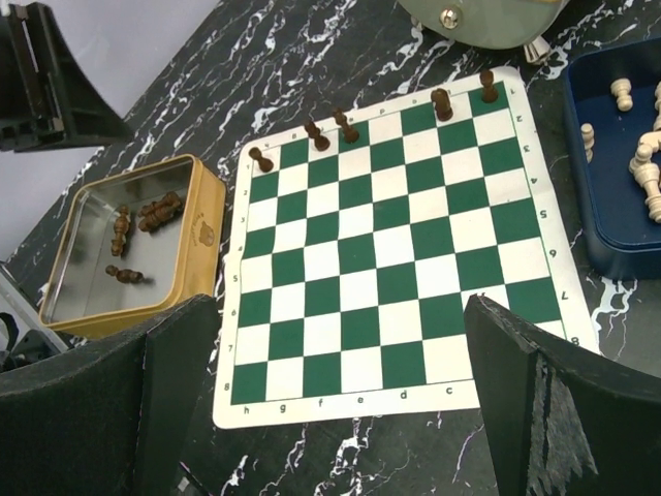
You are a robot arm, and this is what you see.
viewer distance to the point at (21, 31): 329 mm
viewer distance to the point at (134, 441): 98 mm
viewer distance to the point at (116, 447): 90 mm
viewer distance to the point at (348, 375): 385 mm
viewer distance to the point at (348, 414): 370 mm
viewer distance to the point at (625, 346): 308 mm
